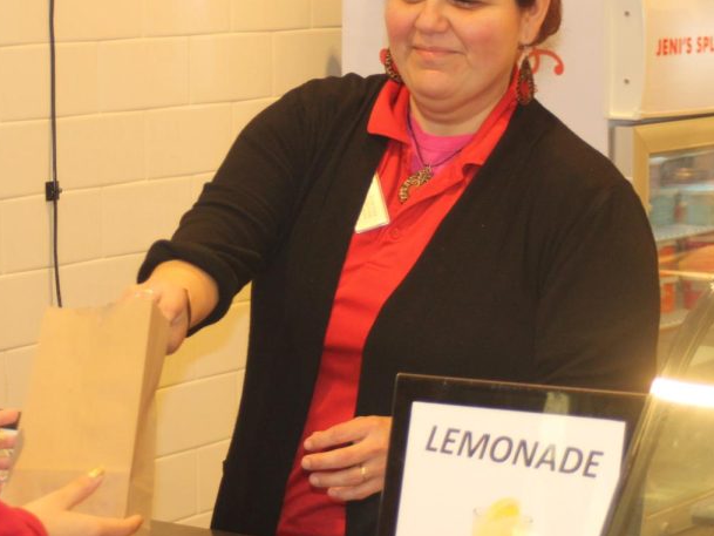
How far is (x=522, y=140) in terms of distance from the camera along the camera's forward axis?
7.59 ft

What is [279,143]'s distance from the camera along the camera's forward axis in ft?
7.97

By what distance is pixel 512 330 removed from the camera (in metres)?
2.19

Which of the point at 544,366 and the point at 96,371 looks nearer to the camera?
the point at 96,371

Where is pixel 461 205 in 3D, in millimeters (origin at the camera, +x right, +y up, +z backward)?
(143, 85, -2274)

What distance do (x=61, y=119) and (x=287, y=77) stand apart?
0.77 m

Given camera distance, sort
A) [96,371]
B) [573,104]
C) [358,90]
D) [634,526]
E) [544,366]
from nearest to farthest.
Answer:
1. [634,526]
2. [96,371]
3. [544,366]
4. [358,90]
5. [573,104]

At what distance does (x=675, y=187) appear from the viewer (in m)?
4.16

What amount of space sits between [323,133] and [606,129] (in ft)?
4.93

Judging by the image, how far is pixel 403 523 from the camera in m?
1.56

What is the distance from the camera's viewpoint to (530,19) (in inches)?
93.0

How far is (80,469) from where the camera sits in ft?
5.46

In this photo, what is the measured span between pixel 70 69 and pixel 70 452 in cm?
212

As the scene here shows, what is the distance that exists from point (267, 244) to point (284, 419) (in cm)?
26

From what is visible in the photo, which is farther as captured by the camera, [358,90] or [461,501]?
[358,90]

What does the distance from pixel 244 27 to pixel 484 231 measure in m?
1.99

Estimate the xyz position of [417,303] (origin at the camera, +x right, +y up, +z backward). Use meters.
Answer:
(0.08, -0.05, -2.24)

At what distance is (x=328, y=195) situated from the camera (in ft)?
7.84

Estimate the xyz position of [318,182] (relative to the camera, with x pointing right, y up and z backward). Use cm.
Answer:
(-6, 12, -241)

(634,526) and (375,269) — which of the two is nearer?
(634,526)

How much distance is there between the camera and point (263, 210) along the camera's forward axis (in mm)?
2375

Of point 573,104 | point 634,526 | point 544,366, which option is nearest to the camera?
point 634,526

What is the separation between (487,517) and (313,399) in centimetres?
80
